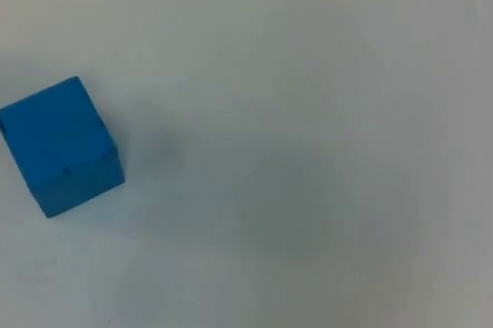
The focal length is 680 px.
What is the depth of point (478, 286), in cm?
38.1
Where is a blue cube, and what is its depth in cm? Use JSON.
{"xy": [63, 148], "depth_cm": 34.8}
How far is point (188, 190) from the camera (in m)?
0.40
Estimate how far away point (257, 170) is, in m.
0.40
